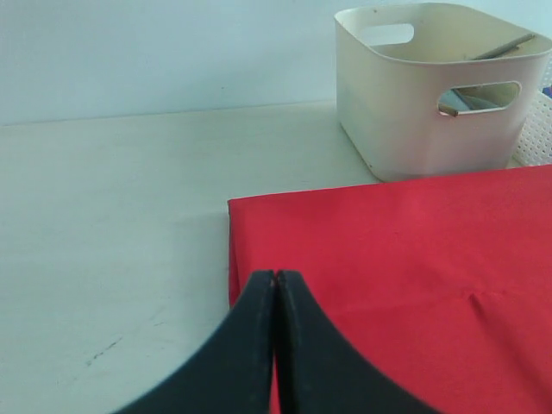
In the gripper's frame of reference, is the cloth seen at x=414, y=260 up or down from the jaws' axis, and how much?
The TCP, moving up or down in the end effector's frame to center on the cloth seen at x=414, y=260, needs to go 11.3 cm down.
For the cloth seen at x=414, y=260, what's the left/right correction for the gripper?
Roughly 11.8 cm to the right for the cloth seen at x=414, y=260.
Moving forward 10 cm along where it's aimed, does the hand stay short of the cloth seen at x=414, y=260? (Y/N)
Y
